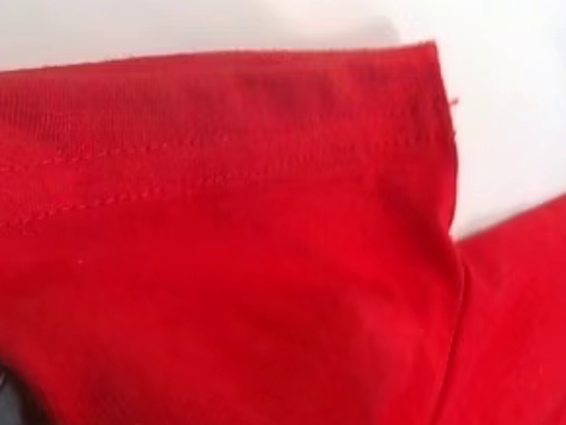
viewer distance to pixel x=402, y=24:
16.5 cm.
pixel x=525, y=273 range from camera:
17.2 cm.
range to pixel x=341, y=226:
12.1 cm.
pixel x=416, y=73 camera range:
13.9 cm.
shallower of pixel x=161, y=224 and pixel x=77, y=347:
Pixel x=77, y=347.
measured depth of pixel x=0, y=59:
9.4 cm.
